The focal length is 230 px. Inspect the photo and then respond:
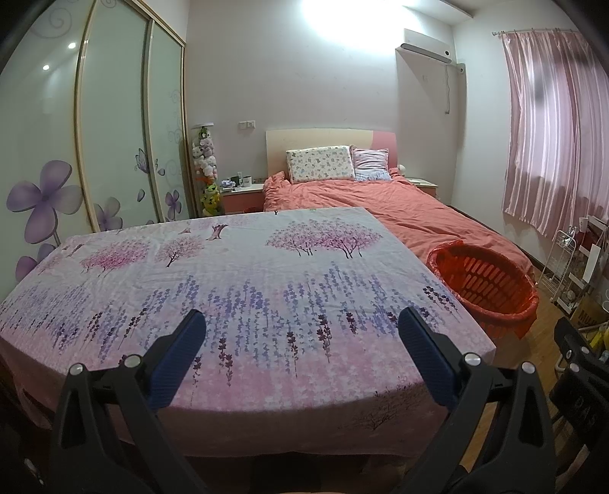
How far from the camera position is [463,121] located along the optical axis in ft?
7.39

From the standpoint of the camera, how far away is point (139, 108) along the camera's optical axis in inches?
44.37

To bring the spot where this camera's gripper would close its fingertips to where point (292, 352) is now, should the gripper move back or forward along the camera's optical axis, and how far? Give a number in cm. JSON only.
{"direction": "forward", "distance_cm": 11.6}

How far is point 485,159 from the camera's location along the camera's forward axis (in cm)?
206.0

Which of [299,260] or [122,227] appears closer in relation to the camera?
[299,260]

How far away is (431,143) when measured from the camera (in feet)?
8.03

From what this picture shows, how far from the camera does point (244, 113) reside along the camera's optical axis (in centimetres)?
206.7

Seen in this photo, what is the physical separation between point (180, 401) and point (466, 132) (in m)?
3.53

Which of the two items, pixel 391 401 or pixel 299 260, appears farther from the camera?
pixel 299 260

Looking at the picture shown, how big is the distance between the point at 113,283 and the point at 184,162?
2155 mm

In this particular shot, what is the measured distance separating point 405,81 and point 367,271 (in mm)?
2858

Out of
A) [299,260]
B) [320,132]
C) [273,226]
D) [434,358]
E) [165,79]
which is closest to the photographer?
[434,358]

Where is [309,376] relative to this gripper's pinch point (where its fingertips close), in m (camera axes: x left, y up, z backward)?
(-0.006, -0.099, -0.087)

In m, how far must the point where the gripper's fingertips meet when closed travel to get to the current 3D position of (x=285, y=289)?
0.23

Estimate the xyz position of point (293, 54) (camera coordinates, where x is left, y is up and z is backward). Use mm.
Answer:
(103, 2049, -1834)

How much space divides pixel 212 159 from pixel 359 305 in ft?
7.32

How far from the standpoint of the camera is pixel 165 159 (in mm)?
1617

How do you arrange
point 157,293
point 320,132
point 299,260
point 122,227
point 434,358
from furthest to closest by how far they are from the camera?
point 320,132 > point 122,227 > point 299,260 > point 157,293 > point 434,358

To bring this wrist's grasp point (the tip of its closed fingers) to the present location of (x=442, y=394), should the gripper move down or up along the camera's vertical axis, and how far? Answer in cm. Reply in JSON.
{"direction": "down", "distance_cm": 1.9}

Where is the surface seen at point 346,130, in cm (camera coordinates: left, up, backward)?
(-46.2, 125.4, -223.1)

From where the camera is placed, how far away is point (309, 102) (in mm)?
2109

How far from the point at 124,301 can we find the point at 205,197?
6.890ft

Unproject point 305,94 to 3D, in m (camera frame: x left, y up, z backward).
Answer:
(-0.018, 1.608, -2.065)

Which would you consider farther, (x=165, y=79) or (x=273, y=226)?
(x=165, y=79)

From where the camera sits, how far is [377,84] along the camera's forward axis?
2077 millimetres

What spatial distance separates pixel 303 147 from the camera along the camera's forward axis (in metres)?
2.23

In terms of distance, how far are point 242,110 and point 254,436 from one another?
253.5 centimetres
